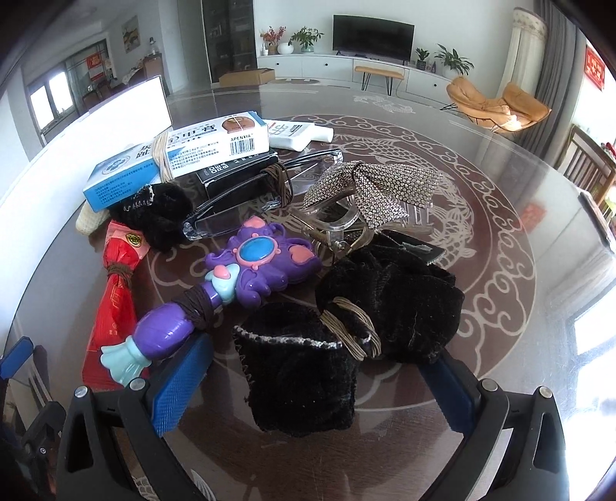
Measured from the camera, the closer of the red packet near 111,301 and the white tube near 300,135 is the red packet.
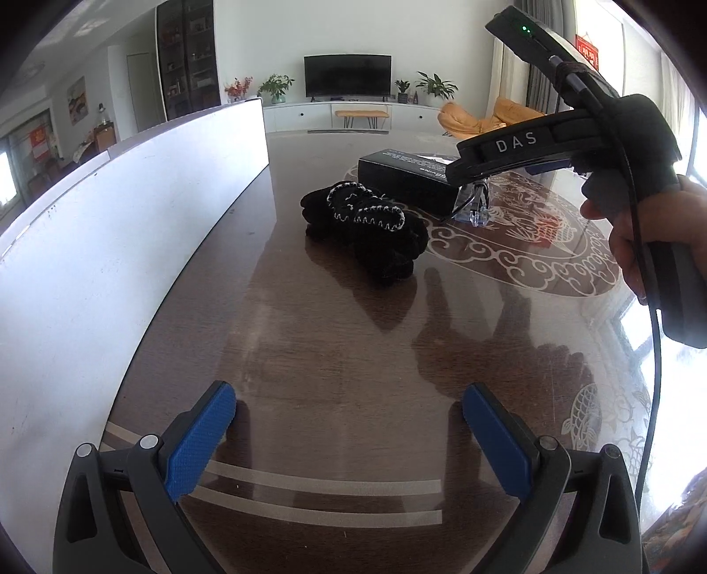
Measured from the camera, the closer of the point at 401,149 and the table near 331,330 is the table near 331,330.
